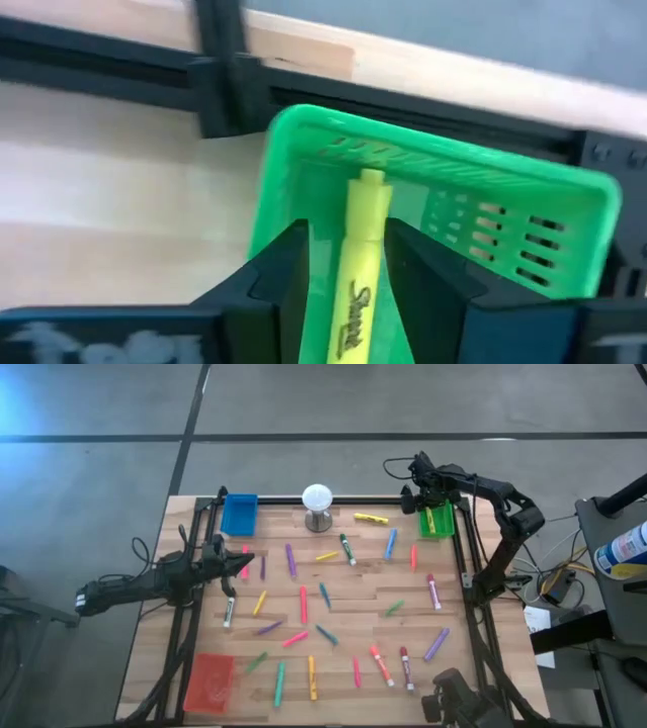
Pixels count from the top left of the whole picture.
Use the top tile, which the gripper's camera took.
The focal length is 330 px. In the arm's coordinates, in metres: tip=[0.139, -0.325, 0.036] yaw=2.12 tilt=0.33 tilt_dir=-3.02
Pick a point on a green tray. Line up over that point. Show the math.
Green tray: at (302, 173)
Where the gripper would land: (345, 227)
Offset right in the picture ≈ -0.014 m
Offset up in the picture ≈ 0.020 m
Picture right, in the arm's axes = (cos(yaw), sin(yaw)) = (cos(2.12), sin(2.12)) = (-0.522, 0.853)
Picture up, in the arm's axes = (-sin(yaw), cos(yaw)) = (-0.853, -0.522)
Move = offset right · picture right + offset up · picture up = -0.014 · (-0.522, 0.853) + 0.020 · (-0.853, -0.522) = (-0.010, -0.022) m
Goal = tip + move = (0.139, -0.325) + (-0.010, -0.022) = (0.129, -0.347) m
Length of the move = √((-0.010)² + (-0.022)²) = 0.024 m
Already lined up (within 0.02 m)? 0.024 ≥ 0.02, so no
